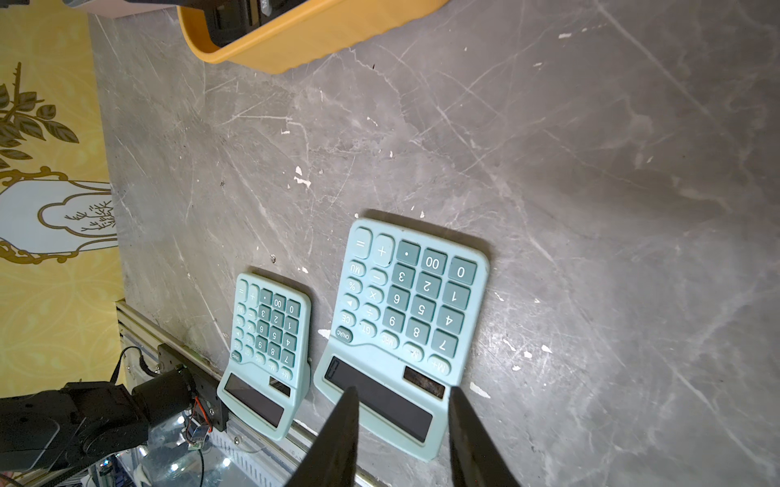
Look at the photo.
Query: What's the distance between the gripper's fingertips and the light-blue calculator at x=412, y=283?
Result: The distance from the fingertips to the light-blue calculator at x=412, y=283 is 11.9 centimeters.
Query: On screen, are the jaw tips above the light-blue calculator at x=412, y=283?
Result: No.
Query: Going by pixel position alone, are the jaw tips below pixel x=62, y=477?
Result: No.
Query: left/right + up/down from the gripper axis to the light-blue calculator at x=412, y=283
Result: The sideways and vertical offset from the gripper's axis to the light-blue calculator at x=412, y=283 is 1.1 centimeters right and 3.1 centimeters down.
